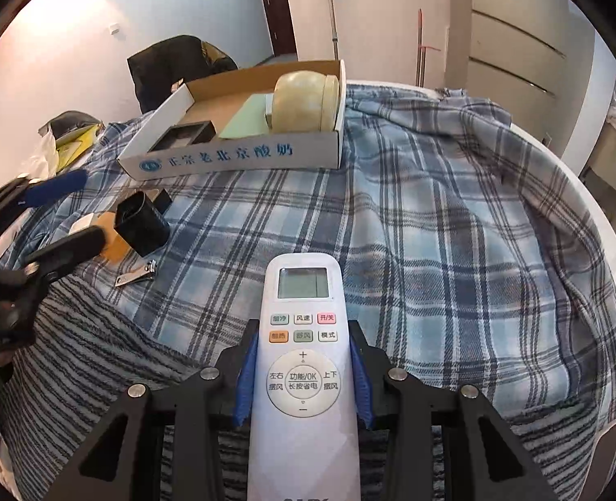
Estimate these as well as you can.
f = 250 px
Input: closer to camera: the spot at x=450, y=178 or the spot at x=243, y=125?
Output: The spot at x=450, y=178
Input: How far off is the spot at x=310, y=278 from whoever took this picture? Measure in millimetres.
Output: Roughly 125 millimetres
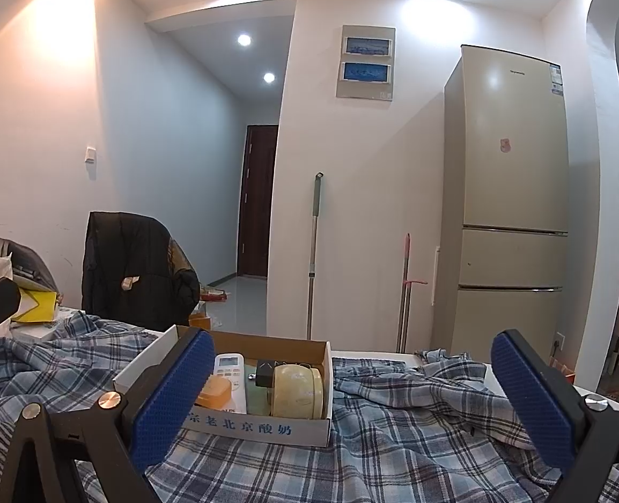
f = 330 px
Input: closer to camera: the spot at x=463, y=17 or the spot at x=444, y=407?
Output: The spot at x=444, y=407
Input: How far off is the spot at x=273, y=155 from whoever took this picture? Measure in millimetres.
Output: Roughly 4476 millimetres
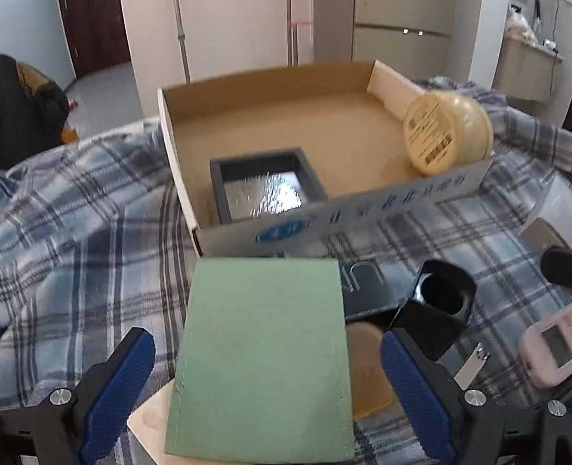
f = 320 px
Input: closer to camera: the spot at x=297, y=93 or the spot at x=306, y=188?
Output: The spot at x=306, y=188
Input: How far off is the spot at x=282, y=359 from whoever took this picture? Measure in millimetres.
Output: Roughly 119 millimetres
